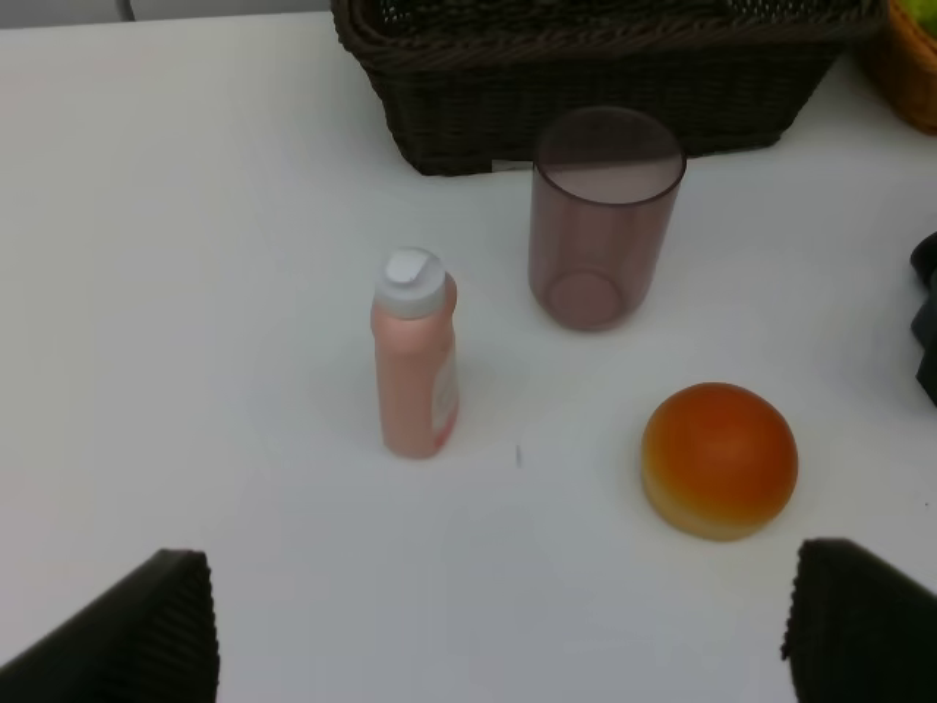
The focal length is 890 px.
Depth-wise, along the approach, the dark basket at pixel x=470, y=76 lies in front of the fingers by 382 mm.
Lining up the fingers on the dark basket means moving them 4 mm left and 28 mm up.
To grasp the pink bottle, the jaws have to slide left.
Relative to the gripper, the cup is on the right.
